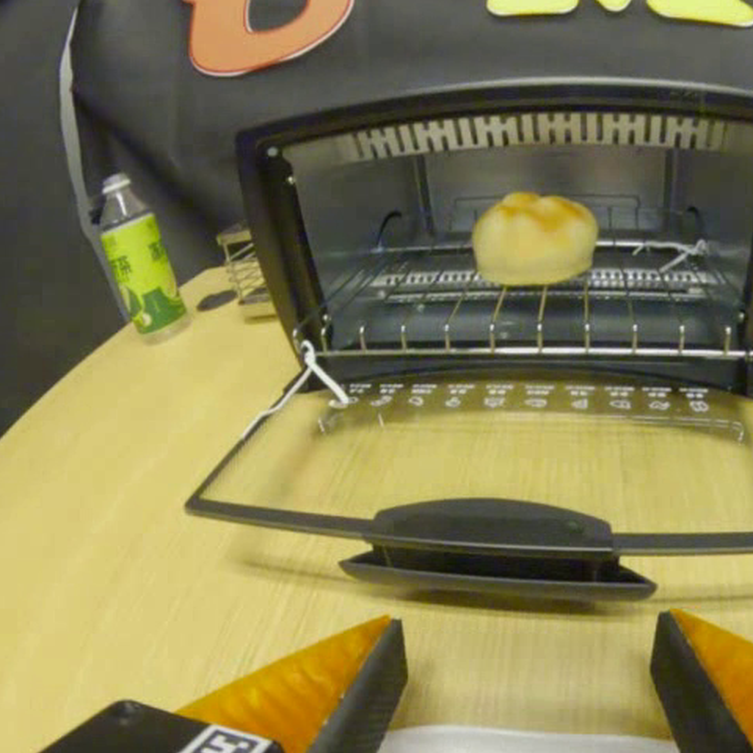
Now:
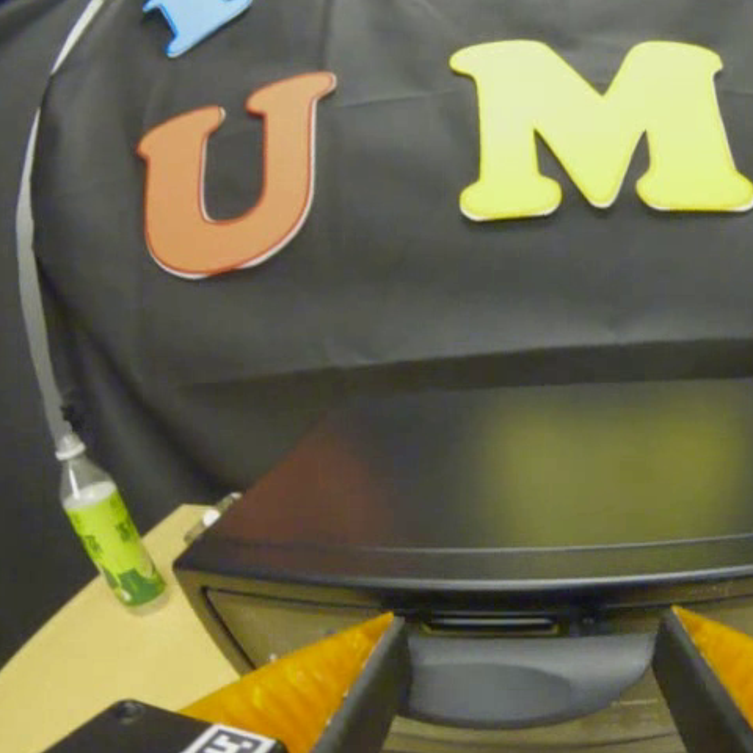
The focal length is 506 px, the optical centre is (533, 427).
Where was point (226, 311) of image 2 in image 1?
[263, 93]
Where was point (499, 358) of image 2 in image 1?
hidden
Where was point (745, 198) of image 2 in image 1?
[747, 17]
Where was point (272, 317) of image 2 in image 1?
[309, 95]
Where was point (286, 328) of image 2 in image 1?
[322, 102]
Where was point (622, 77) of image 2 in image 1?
out of view
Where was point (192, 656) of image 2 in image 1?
[206, 352]
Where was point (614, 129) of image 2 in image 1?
out of view
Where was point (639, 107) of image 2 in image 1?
out of view
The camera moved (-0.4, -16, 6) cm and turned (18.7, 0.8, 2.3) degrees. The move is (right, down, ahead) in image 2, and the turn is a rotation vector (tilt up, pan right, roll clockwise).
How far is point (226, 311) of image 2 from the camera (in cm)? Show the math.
Match in image 1: (263, 93)
Lens distortion: too large to triangulate
Depth ~ 52.3 cm
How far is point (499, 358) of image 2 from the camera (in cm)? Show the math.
Match in image 1: hidden, so can't triangulate
Depth ~ 55.2 cm
